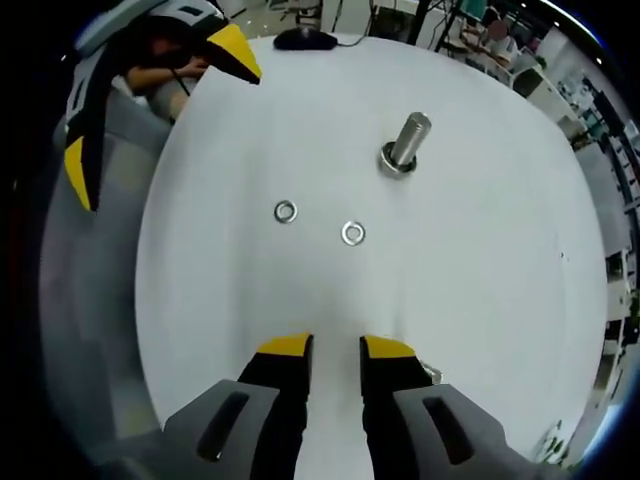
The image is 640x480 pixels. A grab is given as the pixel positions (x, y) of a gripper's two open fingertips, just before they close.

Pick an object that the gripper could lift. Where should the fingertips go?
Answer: [[384, 133], [427, 159]]

